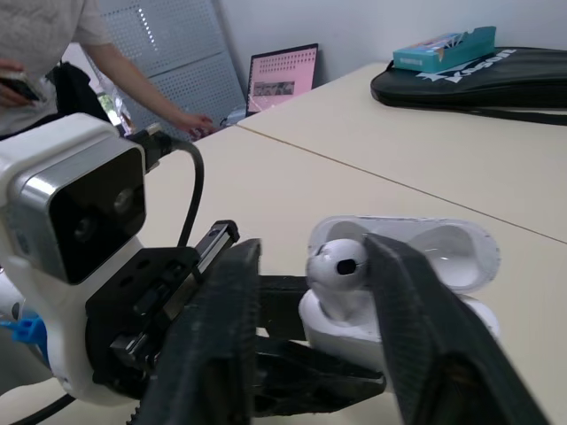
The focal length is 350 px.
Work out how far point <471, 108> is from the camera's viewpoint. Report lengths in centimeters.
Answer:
48
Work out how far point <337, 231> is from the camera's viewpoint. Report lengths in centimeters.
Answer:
11
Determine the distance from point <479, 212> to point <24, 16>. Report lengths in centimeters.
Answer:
106
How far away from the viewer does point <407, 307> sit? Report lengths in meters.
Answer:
0.07
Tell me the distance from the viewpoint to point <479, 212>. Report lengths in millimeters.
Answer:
302
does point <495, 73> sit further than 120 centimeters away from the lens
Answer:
no
